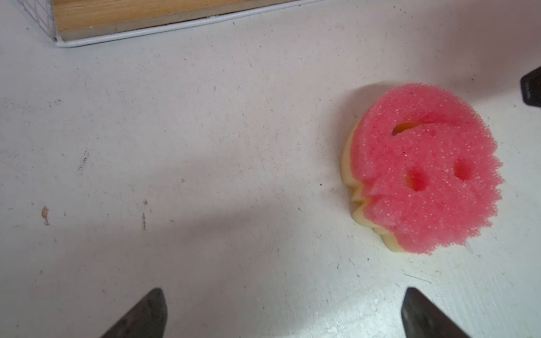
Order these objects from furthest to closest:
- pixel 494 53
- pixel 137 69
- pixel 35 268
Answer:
pixel 494 53
pixel 137 69
pixel 35 268

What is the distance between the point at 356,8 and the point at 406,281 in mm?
217

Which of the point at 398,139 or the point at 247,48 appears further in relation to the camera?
the point at 247,48

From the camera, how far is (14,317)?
0.155m

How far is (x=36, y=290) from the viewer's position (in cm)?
15.9

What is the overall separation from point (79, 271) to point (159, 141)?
8.5 centimetres

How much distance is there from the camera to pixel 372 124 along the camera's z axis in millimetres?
168

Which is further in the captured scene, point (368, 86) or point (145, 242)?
point (368, 86)

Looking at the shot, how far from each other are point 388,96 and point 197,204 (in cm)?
14.6

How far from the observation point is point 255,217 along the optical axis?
0.180 metres

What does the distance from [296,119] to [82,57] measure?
160mm

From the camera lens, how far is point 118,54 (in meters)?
0.196

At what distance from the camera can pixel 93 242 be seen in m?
0.167

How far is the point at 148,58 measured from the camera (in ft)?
0.649

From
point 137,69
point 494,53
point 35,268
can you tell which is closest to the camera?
point 35,268

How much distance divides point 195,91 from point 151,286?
12.5cm

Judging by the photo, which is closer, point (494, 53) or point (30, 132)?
point (30, 132)

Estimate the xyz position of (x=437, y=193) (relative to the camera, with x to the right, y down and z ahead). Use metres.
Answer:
(0.106, 0.014, 0.162)

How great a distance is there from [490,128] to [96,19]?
321 mm

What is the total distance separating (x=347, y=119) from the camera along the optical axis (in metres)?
0.205

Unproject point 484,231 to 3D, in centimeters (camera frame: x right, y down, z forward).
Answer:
(16.5, 4.4, 19.6)

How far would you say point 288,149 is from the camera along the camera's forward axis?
0.194 metres

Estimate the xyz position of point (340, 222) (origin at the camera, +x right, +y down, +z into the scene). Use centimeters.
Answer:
(5.0, 3.5, 18.6)
